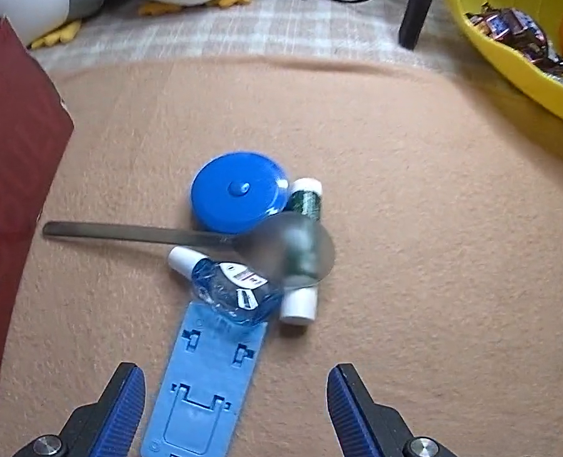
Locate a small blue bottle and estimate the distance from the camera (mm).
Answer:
[229, 289], 159 mm

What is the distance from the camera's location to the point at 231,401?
14.9cm

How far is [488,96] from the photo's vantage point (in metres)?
0.24

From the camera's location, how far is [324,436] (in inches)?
5.77

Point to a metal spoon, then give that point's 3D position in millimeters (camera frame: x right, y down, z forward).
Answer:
[195, 240], at (-41, 5, 181)

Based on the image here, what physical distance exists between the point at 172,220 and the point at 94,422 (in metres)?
0.13

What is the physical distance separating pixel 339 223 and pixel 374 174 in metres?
0.04

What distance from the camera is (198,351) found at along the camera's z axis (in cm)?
15.8

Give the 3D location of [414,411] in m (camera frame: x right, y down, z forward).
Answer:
(0.061, 0.079, 0.150)

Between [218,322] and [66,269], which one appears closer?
[218,322]

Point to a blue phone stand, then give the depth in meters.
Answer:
(210,387), 0.151 meters

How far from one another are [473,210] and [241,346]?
14.5 centimetres

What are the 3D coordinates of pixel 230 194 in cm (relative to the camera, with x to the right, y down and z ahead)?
(-2.5, -1.7, 18.9)

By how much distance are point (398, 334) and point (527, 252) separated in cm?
9.4

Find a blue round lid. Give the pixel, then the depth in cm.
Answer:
(239,199), 18.7 cm

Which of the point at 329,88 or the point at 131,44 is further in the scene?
the point at 131,44

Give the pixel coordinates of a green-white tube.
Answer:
[299, 307]

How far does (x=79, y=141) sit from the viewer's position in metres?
0.23

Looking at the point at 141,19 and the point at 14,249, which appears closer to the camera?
the point at 14,249

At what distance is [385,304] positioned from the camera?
0.17 m

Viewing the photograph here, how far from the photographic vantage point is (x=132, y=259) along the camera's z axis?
0.617 ft

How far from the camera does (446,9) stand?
0.31 meters
